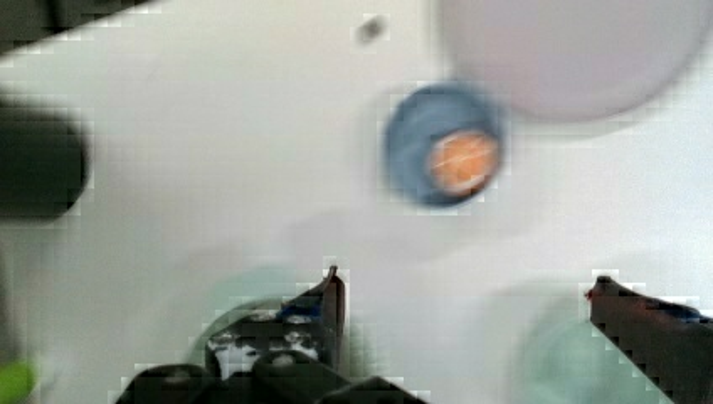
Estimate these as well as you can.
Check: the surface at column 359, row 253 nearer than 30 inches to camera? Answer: Yes.
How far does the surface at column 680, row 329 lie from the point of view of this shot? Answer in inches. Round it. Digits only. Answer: 5
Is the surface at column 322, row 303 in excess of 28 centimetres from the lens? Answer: No.
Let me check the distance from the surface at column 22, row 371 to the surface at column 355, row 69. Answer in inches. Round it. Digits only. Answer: 16
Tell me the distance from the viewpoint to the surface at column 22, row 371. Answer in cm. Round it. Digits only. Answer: 46
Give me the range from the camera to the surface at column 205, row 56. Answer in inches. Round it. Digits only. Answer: 18
